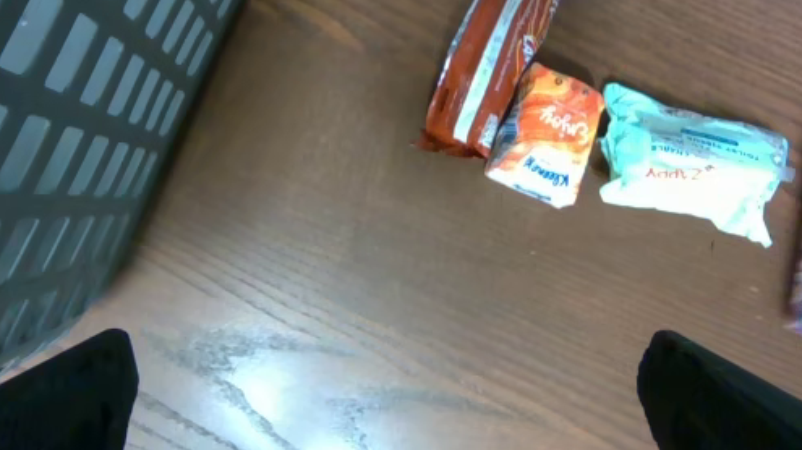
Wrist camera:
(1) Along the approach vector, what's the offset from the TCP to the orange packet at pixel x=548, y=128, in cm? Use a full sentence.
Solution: The forward offset of the orange packet at pixel x=548, y=128 from the gripper's fingertips along the gripper's pointing direction is 21.6 cm.
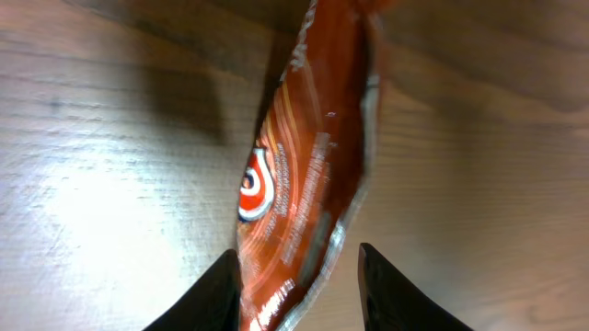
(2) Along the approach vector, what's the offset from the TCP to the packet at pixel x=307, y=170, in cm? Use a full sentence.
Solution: The forward offset of the packet at pixel x=307, y=170 from the gripper's fingertips along the gripper's pointing direction is 2.9 cm.
